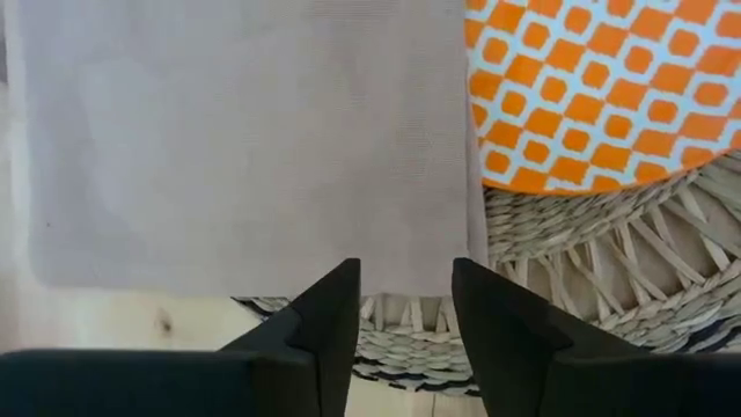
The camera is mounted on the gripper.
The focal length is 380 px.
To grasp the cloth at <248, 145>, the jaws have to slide left.
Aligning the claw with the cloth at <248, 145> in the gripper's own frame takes 7.1 centimetres left and 2.4 centimetres up.
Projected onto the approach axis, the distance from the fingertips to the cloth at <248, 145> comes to 8.5 centimetres.
